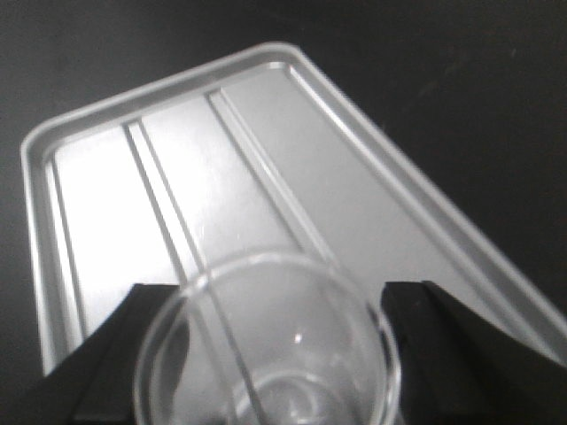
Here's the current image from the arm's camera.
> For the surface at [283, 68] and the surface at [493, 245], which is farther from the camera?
The surface at [283, 68].
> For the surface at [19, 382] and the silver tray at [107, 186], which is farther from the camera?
The silver tray at [107, 186].
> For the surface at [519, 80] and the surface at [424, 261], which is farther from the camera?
The surface at [519, 80].
